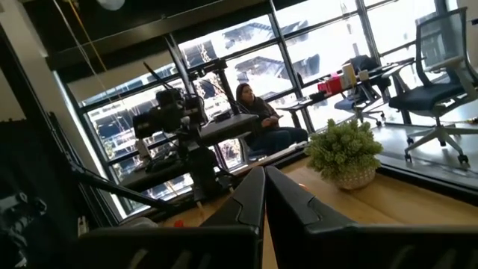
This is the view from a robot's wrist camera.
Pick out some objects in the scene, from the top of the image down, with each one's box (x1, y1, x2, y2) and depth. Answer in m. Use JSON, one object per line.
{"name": "office chair", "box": [389, 7, 478, 163], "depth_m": 2.185}
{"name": "desk", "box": [383, 58, 416, 126], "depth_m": 2.750}
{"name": "desk", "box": [276, 65, 394, 128], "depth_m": 2.946}
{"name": "red box", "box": [326, 77, 342, 95], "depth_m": 3.037}
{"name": "red box", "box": [317, 81, 327, 92], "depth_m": 3.050}
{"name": "office chair", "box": [335, 84, 385, 126], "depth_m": 3.576}
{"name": "desk", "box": [120, 114, 258, 192], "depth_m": 1.204}
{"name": "green potted plant", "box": [305, 119, 383, 190], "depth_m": 0.470}
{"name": "desk", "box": [160, 158, 478, 269], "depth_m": 0.445}

